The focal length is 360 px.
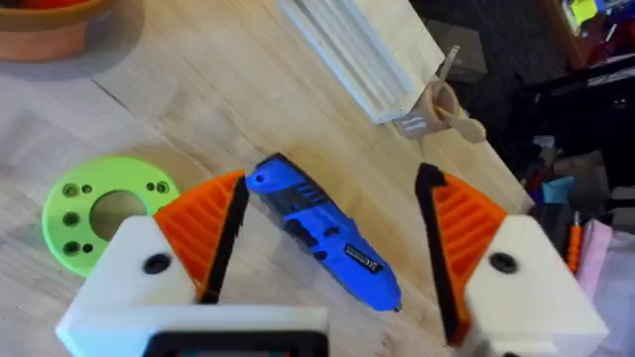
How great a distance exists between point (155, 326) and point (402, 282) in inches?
14.48

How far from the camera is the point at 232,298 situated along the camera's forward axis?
0.311 m

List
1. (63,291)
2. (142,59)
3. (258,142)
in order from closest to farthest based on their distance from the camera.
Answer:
(63,291) → (142,59) → (258,142)

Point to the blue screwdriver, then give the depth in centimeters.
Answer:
(323, 233), 33.1 centimeters

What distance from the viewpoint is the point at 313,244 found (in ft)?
1.091

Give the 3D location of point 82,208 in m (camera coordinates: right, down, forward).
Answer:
(-0.162, 0.024, 0.246)

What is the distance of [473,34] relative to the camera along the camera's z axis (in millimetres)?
1905

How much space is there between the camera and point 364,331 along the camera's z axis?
38.1cm

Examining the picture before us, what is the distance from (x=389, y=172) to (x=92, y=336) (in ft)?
1.240

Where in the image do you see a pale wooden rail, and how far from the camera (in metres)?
(347, 50), 0.405 metres

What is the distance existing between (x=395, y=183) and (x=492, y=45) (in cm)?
219.4

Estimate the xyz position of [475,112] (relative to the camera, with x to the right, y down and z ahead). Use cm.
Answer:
(84.5, -33.4, 199.2)

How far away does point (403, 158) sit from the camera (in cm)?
46.1

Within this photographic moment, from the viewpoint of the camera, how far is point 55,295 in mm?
246

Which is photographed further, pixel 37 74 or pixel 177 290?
pixel 37 74

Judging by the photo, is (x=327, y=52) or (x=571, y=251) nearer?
(x=327, y=52)

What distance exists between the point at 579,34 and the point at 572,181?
2.446ft

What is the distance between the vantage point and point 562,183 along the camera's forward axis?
1672 mm

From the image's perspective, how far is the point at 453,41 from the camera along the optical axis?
1.772 m
